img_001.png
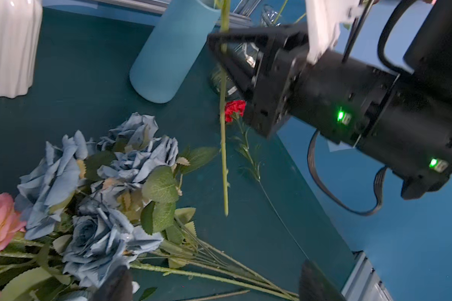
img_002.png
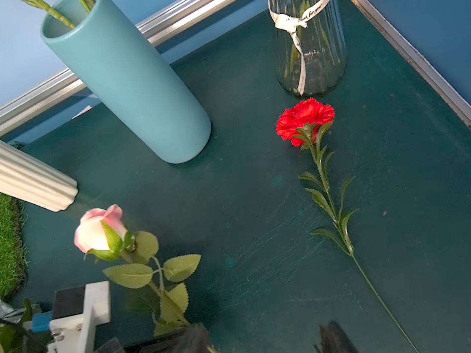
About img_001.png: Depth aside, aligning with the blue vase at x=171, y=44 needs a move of 7 centimetres to the left and 1 centimetre up.
